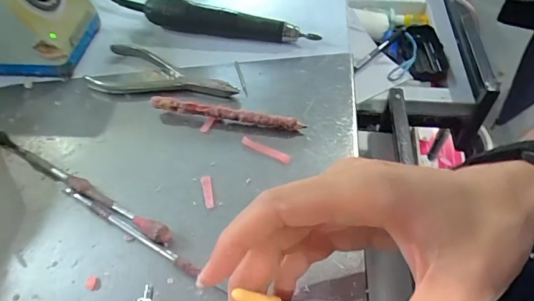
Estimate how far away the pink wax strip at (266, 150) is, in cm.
29.2
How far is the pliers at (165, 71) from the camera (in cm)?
34.4
